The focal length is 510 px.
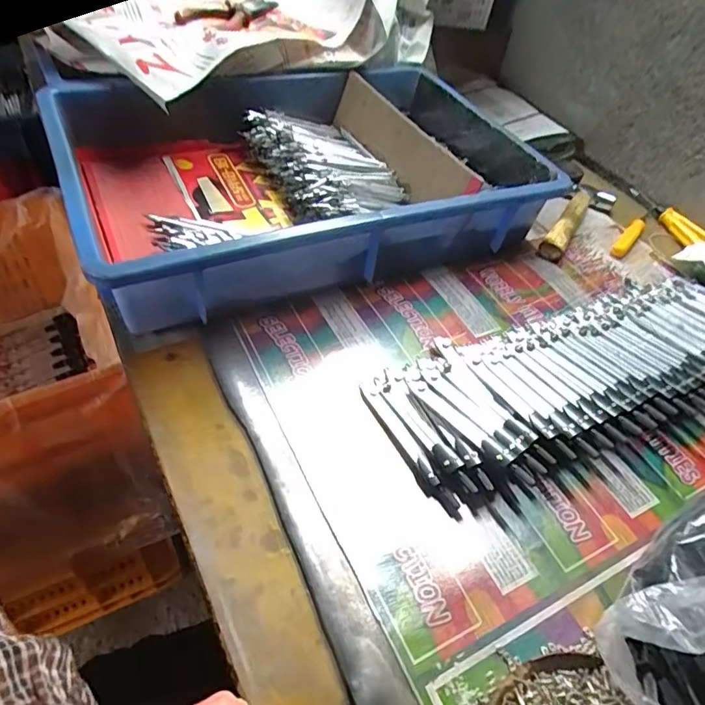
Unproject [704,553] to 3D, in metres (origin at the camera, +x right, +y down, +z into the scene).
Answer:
(0.194, 0.110, 0.282)

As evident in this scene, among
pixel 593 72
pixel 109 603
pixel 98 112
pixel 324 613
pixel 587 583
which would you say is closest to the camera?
pixel 324 613

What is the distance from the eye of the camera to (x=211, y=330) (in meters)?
0.409

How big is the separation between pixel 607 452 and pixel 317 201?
0.321 metres

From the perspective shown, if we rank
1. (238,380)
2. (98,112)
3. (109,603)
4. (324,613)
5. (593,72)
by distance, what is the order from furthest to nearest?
(109,603) → (593,72) → (98,112) → (238,380) → (324,613)

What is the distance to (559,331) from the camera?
43.8 cm

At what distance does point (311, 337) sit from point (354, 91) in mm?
305

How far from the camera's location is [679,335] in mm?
437

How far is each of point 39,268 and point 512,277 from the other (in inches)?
26.50

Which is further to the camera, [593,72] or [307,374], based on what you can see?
[593,72]

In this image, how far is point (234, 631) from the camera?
265 millimetres

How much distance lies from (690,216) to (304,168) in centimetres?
44.2

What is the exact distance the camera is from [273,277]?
0.405 meters

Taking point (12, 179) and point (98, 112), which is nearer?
point (98, 112)

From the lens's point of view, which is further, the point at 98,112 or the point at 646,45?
the point at 646,45

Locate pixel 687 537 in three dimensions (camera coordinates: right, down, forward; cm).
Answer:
(18.9, 10.5, 28.9)

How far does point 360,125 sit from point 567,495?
16.43 inches

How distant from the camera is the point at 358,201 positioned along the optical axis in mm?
471

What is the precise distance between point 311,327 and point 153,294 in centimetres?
12.9

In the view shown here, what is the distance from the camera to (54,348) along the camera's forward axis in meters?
0.769

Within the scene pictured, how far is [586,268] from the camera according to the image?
20.76 inches

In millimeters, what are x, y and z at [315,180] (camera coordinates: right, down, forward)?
(-35, -164, 487)

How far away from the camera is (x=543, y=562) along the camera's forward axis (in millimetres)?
318
